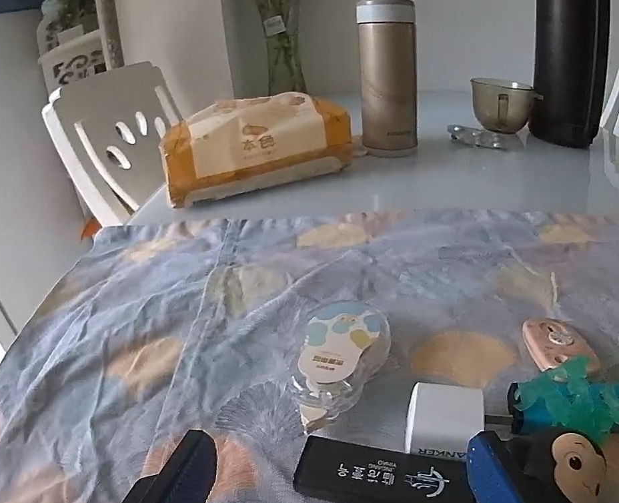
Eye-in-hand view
Compared to pixel 287,410, how much farther from the lens is pixel 242,93? In metres, please. A rough figure will do.
Approximately 0.68m.

Tell me how far into the scene pixel 220,44 sits, measured from the camera. In metres, please. A rough figure will do.
0.77m from the camera.

is pixel 412,135 nearer to camera compared to pixel 239,65
Yes or no?
Yes.

Estimate the distance that separates pixel 239,65 and pixel 287,410. In metres, please. A rough figure will do.
The distance is about 0.82m.

